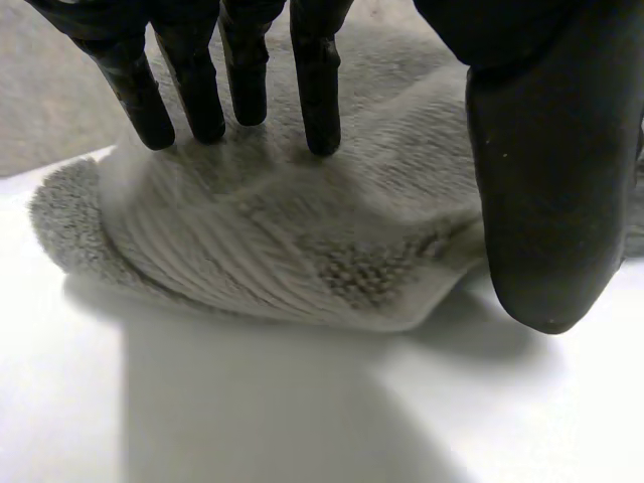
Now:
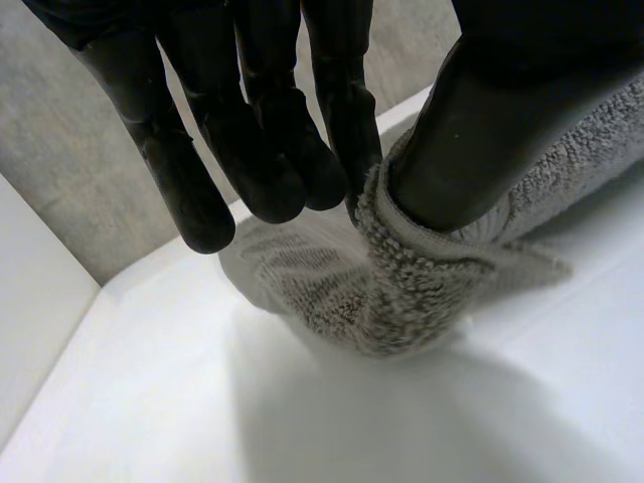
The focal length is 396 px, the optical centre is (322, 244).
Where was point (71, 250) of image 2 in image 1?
out of view
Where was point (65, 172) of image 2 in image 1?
out of view
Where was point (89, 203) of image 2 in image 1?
out of view
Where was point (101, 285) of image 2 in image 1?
out of view
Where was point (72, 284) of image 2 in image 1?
out of view
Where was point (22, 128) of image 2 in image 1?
out of view
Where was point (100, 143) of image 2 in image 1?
out of view
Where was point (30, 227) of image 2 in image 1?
out of view
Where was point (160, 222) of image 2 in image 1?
out of view
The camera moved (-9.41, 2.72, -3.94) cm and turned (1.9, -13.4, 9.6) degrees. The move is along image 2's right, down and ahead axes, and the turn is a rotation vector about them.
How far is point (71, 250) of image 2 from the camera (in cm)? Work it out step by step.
Same point in image 1: out of view, so can't triangulate
Depth by eye ≈ 59.3 cm
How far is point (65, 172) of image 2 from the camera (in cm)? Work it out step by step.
Same point in image 1: out of view, so can't triangulate
Depth by eye ≈ 56.3 cm
